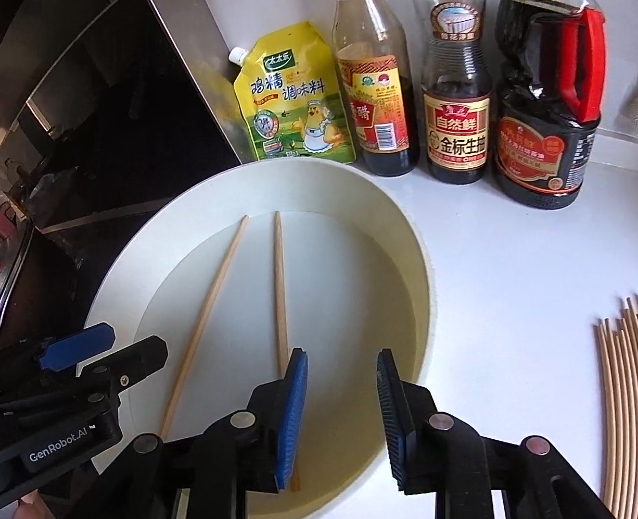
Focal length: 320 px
Along the camera's viewing axis, the point at (x=225, y=122) is 329 mm out.
The difference in camera distance, the point at (x=359, y=200) minus the point at (x=382, y=514), is 84 mm.
The distance from the camera to the point at (x=188, y=366) is 236 mm.
Between the point at (x=228, y=205) and the point at (x=496, y=296), the one that comes first in depth is the point at (x=496, y=296).
The distance from the camera to the point at (x=553, y=160) is 206 mm.
